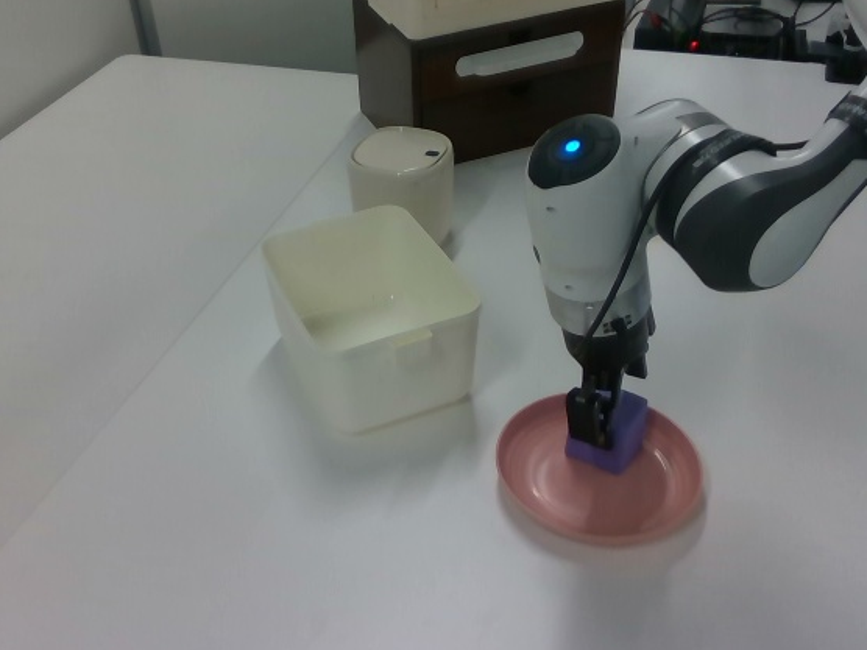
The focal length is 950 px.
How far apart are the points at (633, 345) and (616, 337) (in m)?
0.026
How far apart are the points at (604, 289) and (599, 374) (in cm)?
12.1
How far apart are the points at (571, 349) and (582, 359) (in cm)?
1.3
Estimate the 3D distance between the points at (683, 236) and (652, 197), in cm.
4.4
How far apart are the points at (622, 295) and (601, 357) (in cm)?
8.4
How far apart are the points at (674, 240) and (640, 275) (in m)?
0.057
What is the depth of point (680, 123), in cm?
72.8
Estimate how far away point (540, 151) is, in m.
0.716
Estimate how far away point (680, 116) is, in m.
0.735
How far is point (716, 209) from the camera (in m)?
0.673
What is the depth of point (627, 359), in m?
0.834
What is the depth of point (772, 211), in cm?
65.7
